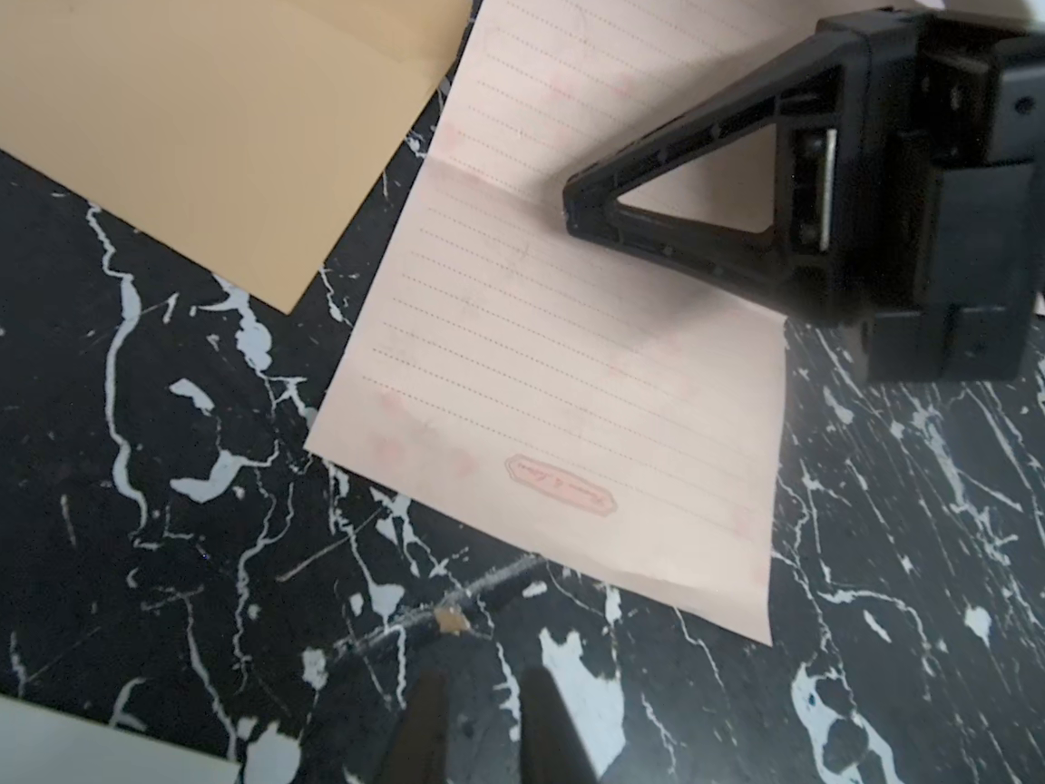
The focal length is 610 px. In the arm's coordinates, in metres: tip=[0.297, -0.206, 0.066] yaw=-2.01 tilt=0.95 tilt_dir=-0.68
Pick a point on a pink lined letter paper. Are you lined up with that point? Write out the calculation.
Pink lined letter paper: at (542, 371)
Where the gripper would land if lowered straight down: (417, 688)
Gap right in the picture ~ 0.032 m
Gap up in the picture ~ 0.079 m
Picture right, in the arm's axes = (cos(yaw), sin(yaw)) = (cos(-2.01), sin(-2.01)) = (-0.425, -0.905)
Picture up, in the arm's axes = (-sin(yaw), cos(yaw)) = (0.905, -0.425)
Move = gap right * picture right + gap up * picture up = 0.032 * (-0.425, -0.905) + 0.079 * (0.905, -0.425) = (0.058, -0.063) m
New position = tip + move = (0.297, -0.206) + (0.058, -0.063) = (0.355, -0.269) m
Distance to move = sqrt(0.058**2 + (-0.063)**2) = 0.086 m
Lined up (within 0.02 m)? 0.086 >= 0.02, so no
